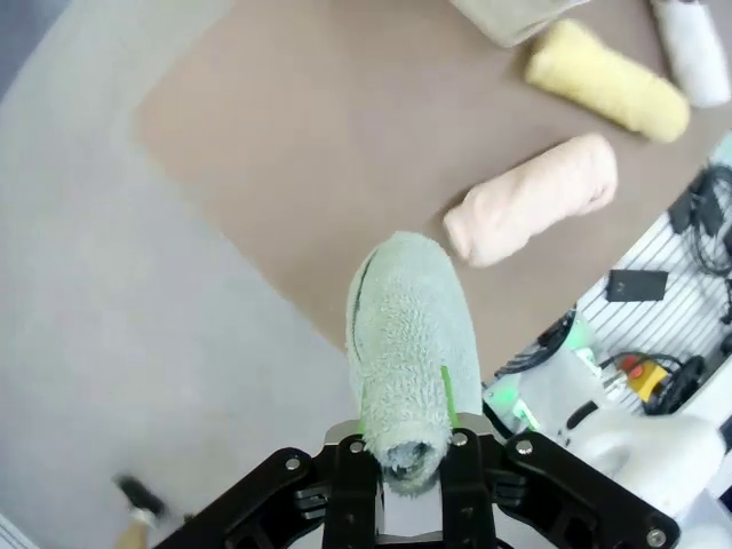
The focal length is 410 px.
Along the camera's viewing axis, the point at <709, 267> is 650 mm out.
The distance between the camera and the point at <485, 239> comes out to 423 mm.
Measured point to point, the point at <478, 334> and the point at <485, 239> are 163 mm apart.
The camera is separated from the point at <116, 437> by 1584 mm.
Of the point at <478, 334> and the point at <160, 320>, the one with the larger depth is the point at <160, 320>.
